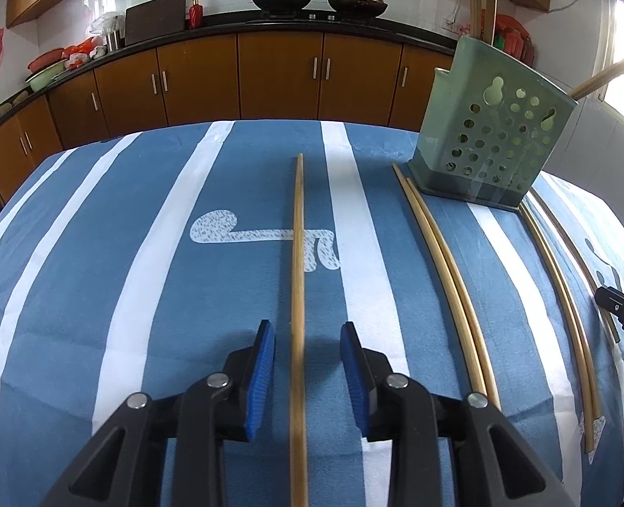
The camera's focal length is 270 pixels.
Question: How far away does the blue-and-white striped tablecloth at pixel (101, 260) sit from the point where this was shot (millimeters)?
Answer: 146 mm

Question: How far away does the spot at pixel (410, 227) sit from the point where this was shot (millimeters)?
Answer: 187 mm

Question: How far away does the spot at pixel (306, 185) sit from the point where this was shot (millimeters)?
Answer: 210 mm

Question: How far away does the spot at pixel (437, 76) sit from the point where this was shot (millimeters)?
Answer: 170 mm

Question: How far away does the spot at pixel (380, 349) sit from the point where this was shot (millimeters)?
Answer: 125 mm

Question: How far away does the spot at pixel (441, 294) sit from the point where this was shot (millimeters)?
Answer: 150 mm

